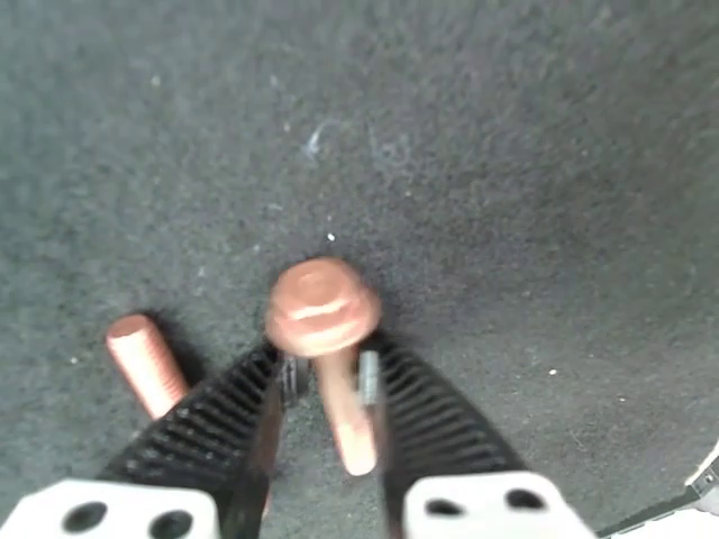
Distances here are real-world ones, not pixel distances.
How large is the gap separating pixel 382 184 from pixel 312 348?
36mm

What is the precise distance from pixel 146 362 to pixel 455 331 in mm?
74

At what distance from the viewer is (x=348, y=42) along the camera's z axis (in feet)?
0.27

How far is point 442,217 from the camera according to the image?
0.11 meters

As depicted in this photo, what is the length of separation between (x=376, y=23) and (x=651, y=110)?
0.06 meters

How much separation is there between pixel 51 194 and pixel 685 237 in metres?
0.14

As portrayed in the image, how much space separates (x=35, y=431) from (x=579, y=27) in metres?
0.15

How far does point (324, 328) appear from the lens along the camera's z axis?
0.336 feet

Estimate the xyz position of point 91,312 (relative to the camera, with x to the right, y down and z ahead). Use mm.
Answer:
(-55, 11, 109)

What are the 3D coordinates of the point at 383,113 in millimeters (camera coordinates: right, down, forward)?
(6, -26, 92)

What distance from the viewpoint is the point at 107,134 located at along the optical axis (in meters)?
0.09

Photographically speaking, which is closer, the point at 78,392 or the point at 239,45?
the point at 239,45

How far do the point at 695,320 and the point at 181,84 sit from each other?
14.5 cm

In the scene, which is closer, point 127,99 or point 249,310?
point 127,99

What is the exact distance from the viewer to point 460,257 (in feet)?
0.38

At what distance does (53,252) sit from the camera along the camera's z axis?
3.88 inches

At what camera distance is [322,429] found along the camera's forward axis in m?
0.15

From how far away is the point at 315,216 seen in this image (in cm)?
10.3

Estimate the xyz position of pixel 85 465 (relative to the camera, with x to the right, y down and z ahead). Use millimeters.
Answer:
(-72, 56, 140)

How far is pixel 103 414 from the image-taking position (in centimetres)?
12.9
